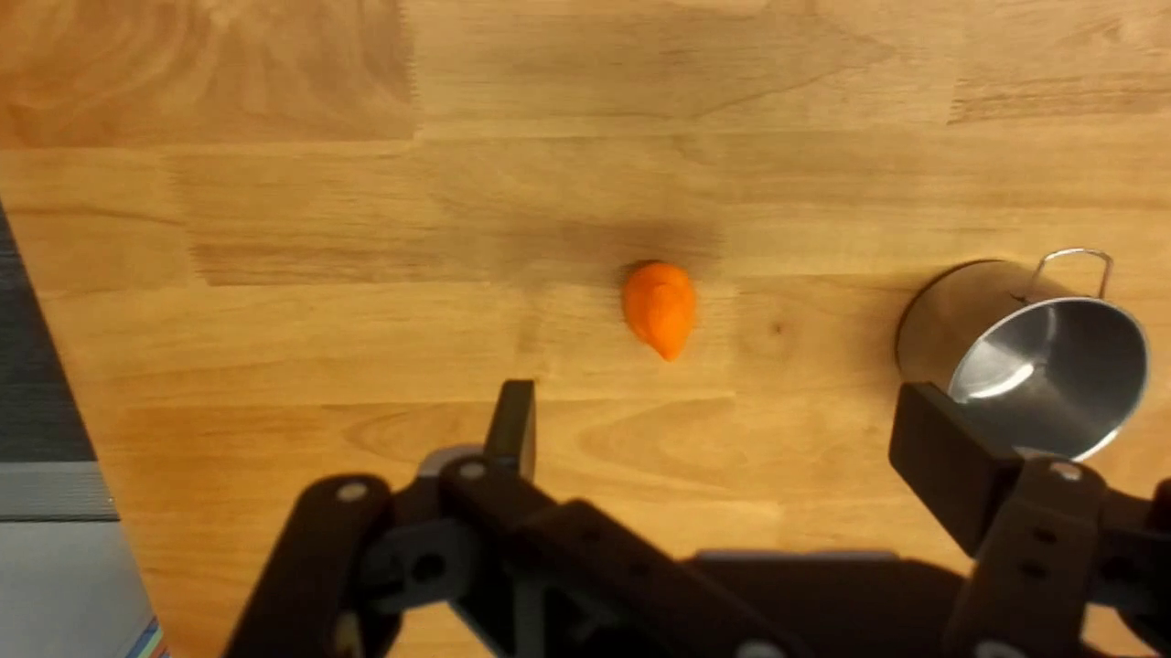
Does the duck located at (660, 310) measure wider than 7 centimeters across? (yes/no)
No

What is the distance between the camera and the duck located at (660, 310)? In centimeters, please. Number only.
33.8

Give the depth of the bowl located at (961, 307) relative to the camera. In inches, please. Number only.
13.2

